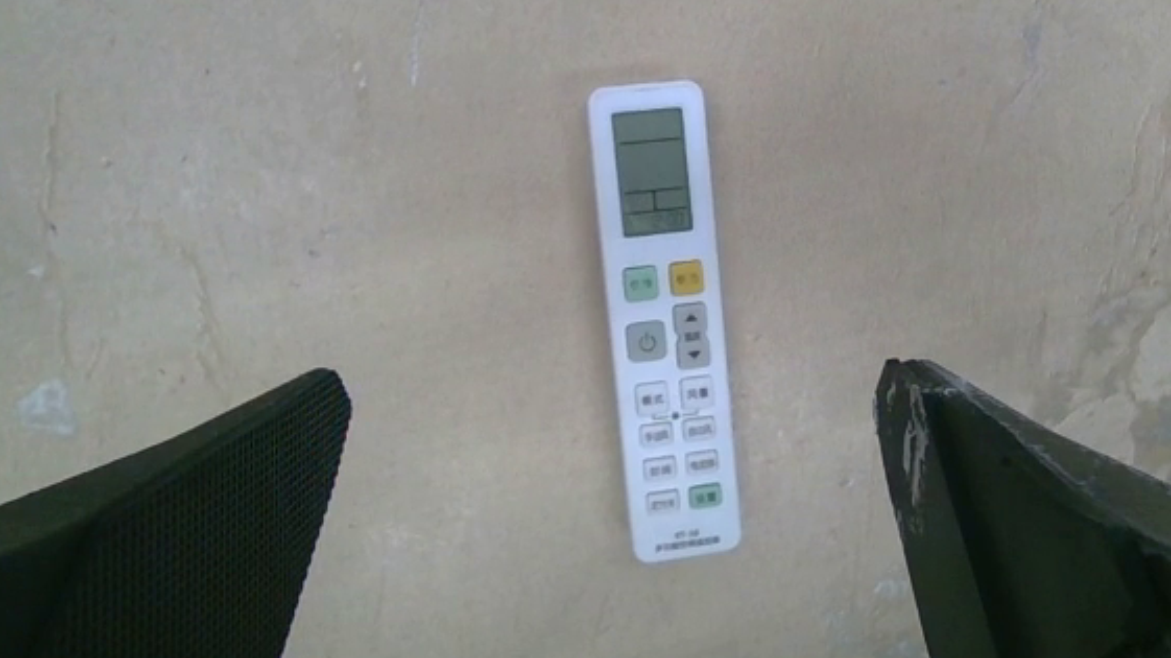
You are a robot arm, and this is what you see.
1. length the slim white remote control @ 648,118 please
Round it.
End to end, the slim white remote control @ 648,118 spans about 0.15 m.
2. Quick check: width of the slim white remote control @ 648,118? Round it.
From the image, the width of the slim white remote control @ 648,118 is estimated at 0.03 m.
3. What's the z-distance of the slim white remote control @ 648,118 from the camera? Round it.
The distance between the lens and the slim white remote control @ 648,118 is 0.27 m.
